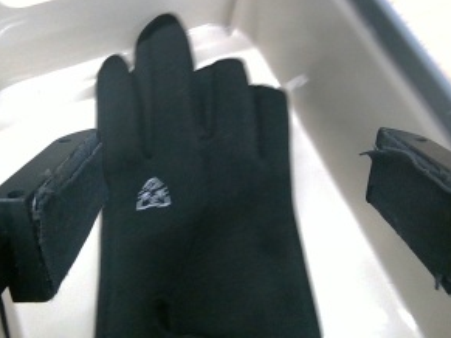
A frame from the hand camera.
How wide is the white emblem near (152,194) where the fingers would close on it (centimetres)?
1.6 cm.
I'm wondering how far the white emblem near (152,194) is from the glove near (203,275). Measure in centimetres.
4.8 cm.
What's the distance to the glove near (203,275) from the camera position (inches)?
6.5 in.
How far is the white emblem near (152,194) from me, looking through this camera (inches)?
6.9 in.
